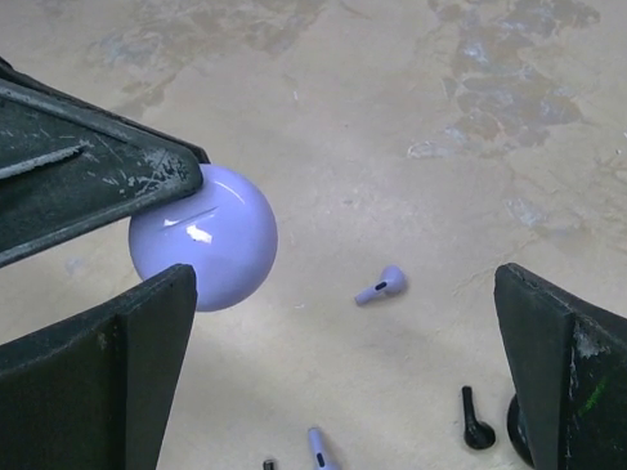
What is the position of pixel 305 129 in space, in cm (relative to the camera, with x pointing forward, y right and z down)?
(37.8, -0.5, -7.9)

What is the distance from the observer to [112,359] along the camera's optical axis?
10.0cm

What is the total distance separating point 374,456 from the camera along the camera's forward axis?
281 mm

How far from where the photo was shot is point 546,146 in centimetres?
31.7

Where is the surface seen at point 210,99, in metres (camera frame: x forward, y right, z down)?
(0.418, -0.084, -0.111)

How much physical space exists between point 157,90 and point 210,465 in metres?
0.30

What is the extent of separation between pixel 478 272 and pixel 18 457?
0.27 metres

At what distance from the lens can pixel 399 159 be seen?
345 millimetres

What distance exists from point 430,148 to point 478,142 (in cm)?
3.2

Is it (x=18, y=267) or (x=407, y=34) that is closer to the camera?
(x=407, y=34)

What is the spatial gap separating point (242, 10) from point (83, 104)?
0.33 meters

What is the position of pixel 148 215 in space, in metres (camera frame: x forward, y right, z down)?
(0.164, -0.052, -0.006)

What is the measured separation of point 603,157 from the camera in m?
0.30

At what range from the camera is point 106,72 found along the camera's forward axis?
468 mm

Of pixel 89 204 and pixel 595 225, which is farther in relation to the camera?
pixel 595 225

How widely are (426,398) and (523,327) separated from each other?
6.92 inches

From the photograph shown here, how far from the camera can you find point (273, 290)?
0.34m

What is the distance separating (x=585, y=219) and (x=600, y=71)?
0.363 ft

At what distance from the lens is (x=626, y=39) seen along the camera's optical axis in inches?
12.89

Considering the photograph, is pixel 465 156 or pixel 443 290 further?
pixel 465 156

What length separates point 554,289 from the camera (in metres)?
0.12

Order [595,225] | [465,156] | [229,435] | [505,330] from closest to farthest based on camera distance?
[505,330] < [595,225] < [229,435] < [465,156]

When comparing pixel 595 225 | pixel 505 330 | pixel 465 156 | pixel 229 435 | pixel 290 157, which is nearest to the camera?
pixel 505 330
